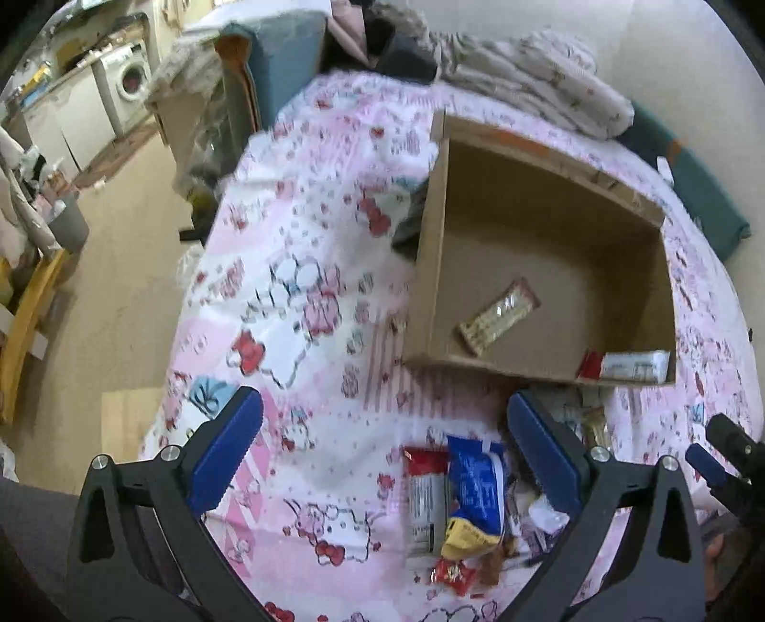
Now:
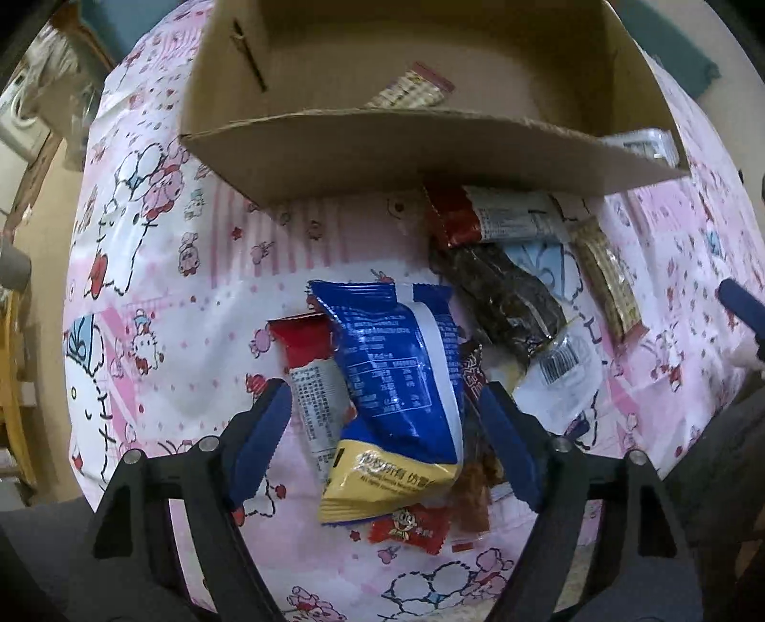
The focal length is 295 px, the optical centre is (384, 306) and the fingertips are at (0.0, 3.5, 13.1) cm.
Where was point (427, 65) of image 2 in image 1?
[528, 281]
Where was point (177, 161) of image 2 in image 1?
[333, 290]
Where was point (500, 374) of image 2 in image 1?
[523, 497]
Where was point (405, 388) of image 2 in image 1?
[485, 496]
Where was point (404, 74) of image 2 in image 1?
[513, 289]
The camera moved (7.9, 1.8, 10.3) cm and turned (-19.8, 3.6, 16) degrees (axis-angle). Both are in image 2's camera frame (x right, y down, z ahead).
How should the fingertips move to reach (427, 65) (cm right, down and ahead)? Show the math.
Same point in image 1: (528, 281)
Lens distortion: too large to triangulate
Depth by eye ≈ 17.0 cm
Right of the camera ≈ 3.4 cm
Down from the camera ≈ -18.6 cm
From the fingertips = (right, down, depth) − fingertips = (3.4, -18.6, 17.0) − (0.0, 3.5, 13.1) = (3.4, -22.1, 3.9) cm
Between the fingers? no
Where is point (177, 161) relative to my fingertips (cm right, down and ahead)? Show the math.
Same point in image 1: (333, 290)
Lens distortion: too large to triangulate
Depth by eye ≈ 16.5 cm
Right of the camera ≈ -16.0 cm
Down from the camera ≈ -11.2 cm
From the fingertips = (right, down, depth) − fingertips = (-16.0, -11.2, 16.5) − (0.0, 3.5, 13.1) = (-16.0, -14.7, 3.4) cm
Between the fingers? no
